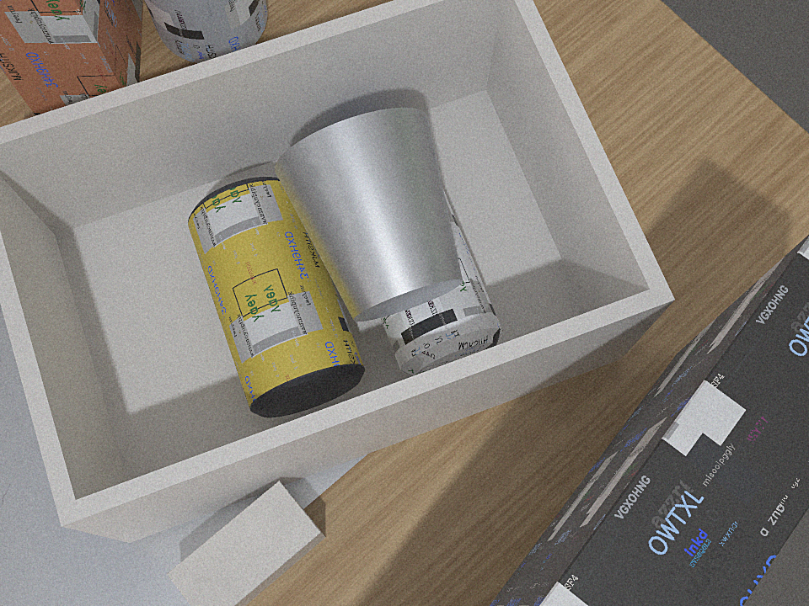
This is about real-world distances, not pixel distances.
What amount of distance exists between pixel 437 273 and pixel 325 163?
0.247 ft

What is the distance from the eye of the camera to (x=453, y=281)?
0.498m

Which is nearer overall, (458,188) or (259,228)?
(259,228)

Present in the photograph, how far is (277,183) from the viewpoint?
55.9 centimetres

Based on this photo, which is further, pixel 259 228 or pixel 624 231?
pixel 259 228

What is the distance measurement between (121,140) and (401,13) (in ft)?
0.536

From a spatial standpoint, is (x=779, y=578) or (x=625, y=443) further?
(x=779, y=578)

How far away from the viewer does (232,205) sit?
54.6 cm

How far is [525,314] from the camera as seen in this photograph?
0.598 m

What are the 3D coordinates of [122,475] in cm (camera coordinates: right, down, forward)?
(-15.7, 9.6, 56.1)

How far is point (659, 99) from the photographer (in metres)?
0.643

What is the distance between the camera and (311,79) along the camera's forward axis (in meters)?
0.551

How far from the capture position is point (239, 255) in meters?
0.539

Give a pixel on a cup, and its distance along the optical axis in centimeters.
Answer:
(375, 209), 47.8 centimeters

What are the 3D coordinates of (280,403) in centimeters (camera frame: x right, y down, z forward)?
(-6.6, 5.4, 53.7)

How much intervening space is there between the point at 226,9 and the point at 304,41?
0.100 metres

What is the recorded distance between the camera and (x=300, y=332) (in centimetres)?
52.6

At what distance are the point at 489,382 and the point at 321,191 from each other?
4.96 inches
